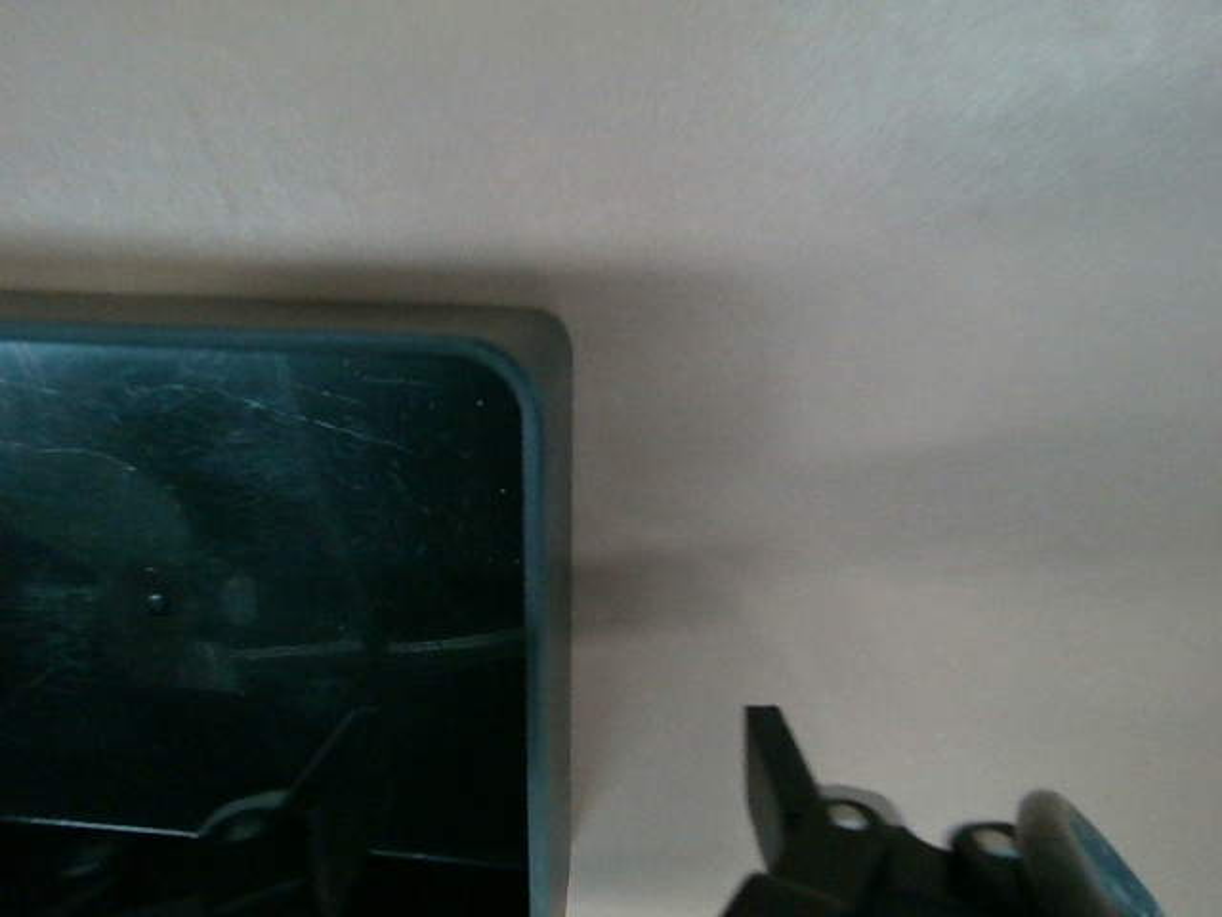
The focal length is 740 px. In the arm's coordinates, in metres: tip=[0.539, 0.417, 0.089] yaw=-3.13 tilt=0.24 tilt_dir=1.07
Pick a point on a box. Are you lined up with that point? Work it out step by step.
Box: at (543, 631)
Spot straight below the gripper: (612, 556)
Error right in the image ~ -0.007 m
Error up in the image ~ 0.020 m, after correcting for the viewing angle (in raw pixels, the point is below the landing spot)
Image right, in the arm's axes = (cos(yaw), sin(yaw)) = (cos(-3.13), sin(-3.13)) = (-1.000, -0.012)
Image up, in the arm's axes = (-sin(yaw), cos(yaw)) = (0.012, -1.000)
Move = error right * image right + error up * image up = -0.007 * (-1.000, -0.012) + 0.020 * (0.012, -1.000) = (0.007, -0.020) m
Goal = tip + move = (0.539, 0.417) + (0.007, -0.020) = (0.546, 0.397) m
Distance to move = sqrt(0.007**2 + (-0.020)**2) = 0.021 m
Lined up (within 0.02 m)? 0.021 >= 0.02, so no
